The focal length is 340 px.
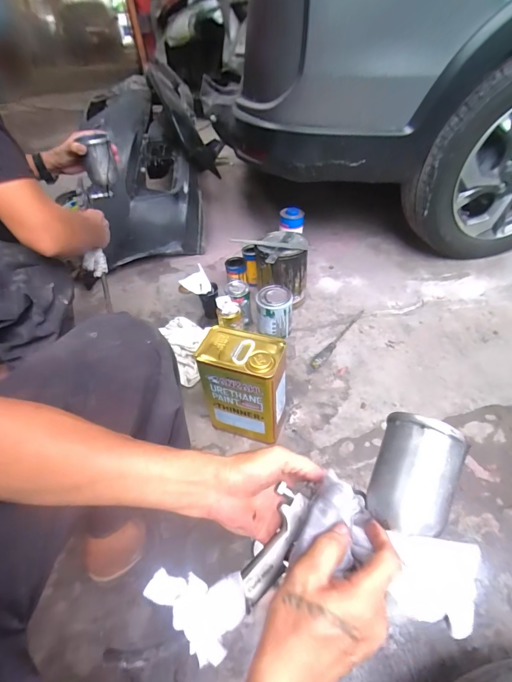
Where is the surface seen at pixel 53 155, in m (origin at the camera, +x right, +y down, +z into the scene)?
(-0.465, -0.427, 0.793)

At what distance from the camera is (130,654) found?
55.3cm

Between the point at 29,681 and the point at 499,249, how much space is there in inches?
61.22

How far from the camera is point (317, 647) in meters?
0.255

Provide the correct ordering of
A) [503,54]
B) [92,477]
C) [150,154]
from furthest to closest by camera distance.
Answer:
[150,154], [503,54], [92,477]

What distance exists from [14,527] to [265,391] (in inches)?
16.23

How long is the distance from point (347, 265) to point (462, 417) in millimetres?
658

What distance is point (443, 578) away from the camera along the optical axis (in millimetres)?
288

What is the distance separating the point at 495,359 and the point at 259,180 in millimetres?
1240

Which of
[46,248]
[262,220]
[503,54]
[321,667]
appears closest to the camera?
[321,667]

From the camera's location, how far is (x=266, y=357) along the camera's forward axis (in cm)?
65.8

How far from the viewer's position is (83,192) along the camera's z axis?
80.8cm

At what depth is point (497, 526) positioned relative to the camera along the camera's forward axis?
2.154ft

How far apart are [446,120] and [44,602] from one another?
4.718 feet

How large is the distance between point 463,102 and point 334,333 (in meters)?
0.703

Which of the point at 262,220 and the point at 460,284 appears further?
the point at 262,220

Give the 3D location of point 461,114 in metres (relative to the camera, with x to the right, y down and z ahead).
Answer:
(0.561, -0.619, 0.939)

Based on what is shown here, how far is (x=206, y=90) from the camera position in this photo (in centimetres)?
133.6

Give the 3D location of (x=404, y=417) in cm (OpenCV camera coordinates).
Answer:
(15.1, 7.7, 34.9)

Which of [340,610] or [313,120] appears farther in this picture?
[313,120]

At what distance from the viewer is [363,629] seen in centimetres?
25.6

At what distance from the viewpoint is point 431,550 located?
30.1 cm

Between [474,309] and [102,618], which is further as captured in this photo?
[474,309]
